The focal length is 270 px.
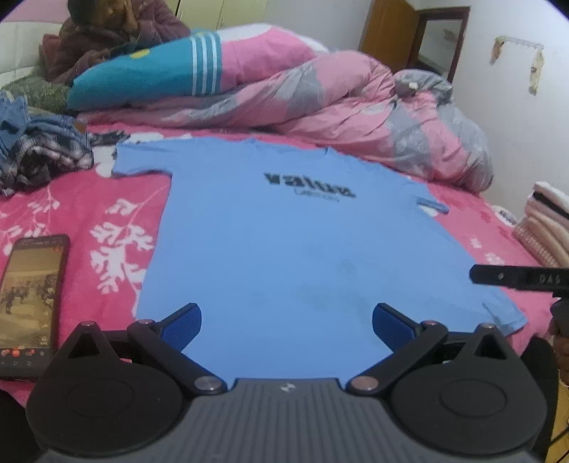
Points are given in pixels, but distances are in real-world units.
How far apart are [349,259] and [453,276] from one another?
170 mm

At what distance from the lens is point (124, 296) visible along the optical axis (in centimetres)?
18.7

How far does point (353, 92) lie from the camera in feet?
2.60

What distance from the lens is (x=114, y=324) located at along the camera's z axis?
16.4 cm

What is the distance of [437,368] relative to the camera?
2.41 inches

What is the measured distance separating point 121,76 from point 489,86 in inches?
92.06

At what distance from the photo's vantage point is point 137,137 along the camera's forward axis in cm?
50.0

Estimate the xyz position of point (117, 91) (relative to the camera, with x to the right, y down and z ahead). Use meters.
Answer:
(-0.432, -0.388, 0.495)

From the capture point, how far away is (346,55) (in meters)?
0.74

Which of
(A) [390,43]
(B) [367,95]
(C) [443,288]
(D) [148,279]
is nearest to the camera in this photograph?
(D) [148,279]

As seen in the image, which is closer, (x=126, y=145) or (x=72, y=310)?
(x=72, y=310)

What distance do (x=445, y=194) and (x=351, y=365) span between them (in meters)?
0.72

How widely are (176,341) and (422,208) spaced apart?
556 mm

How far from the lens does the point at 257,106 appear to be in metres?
0.63

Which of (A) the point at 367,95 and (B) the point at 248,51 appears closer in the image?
(B) the point at 248,51

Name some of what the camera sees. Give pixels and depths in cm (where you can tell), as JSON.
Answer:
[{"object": "phone", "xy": [30, 303]}, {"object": "dark jacket", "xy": [110, 39]}, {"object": "blue T-shirt", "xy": [285, 242], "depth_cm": 30.2}, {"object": "pink flowered blanket", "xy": [117, 221], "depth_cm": 25.6}]

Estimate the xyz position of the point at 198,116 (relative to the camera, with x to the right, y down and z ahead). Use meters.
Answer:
(-0.217, -0.316, 0.582)

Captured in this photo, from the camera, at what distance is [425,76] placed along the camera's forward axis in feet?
2.67
